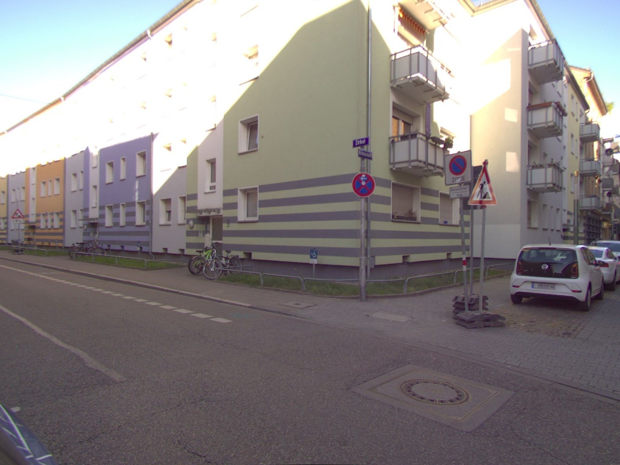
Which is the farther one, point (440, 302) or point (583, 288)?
point (440, 302)

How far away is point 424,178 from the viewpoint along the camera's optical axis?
14.6 meters

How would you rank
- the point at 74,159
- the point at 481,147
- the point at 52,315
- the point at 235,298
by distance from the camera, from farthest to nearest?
the point at 74,159
the point at 481,147
the point at 235,298
the point at 52,315

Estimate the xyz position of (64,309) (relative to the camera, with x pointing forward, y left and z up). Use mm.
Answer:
(8703, 5431, -1658)

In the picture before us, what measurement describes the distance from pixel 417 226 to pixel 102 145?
22.0 metres

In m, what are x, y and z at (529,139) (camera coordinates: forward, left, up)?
(18.22, -10.48, 4.31)

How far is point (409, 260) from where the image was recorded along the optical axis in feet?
46.8

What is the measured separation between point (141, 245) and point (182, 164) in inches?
221

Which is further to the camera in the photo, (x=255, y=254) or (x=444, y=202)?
(x=444, y=202)

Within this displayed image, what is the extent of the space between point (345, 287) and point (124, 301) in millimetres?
5988

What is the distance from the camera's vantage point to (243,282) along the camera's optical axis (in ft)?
41.5

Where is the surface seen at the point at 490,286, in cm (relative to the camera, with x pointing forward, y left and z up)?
(1304, -616, -179)

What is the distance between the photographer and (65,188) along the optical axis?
103ft

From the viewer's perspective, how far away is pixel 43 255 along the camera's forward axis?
29.2 m

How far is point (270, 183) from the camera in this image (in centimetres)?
1448

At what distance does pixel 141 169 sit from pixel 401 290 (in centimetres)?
1787

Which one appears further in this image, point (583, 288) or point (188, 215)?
point (188, 215)

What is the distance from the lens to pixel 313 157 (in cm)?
1304

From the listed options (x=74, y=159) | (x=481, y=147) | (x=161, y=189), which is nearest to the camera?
(x=481, y=147)

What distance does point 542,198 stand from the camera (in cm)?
2008

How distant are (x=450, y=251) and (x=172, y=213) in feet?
44.1

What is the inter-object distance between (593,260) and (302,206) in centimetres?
837

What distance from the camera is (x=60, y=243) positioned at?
32.0m
